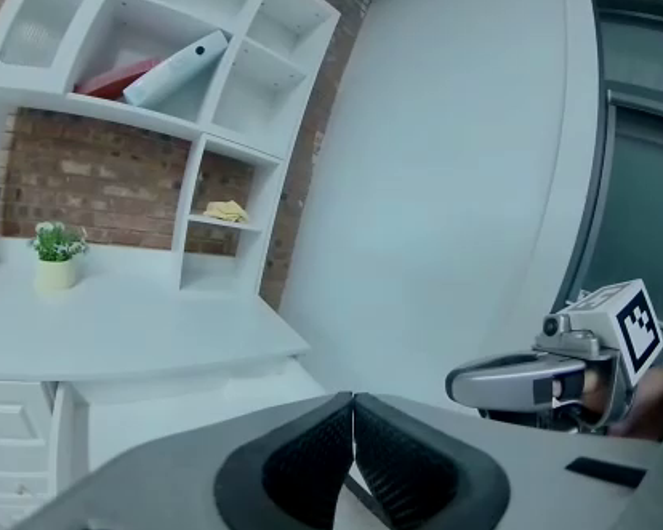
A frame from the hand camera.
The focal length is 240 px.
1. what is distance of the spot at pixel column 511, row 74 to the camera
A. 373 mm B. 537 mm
B
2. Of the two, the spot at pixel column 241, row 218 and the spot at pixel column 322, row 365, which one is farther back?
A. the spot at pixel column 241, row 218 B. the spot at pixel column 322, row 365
B
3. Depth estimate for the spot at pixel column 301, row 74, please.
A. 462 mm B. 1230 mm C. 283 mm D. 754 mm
D
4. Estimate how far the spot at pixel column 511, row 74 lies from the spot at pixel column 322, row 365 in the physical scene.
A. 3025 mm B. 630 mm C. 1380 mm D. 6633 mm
C
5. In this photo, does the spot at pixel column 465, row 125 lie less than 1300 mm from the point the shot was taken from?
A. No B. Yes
B
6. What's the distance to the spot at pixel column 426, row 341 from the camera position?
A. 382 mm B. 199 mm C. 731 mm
C
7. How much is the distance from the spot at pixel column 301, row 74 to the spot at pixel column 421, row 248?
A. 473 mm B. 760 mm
B
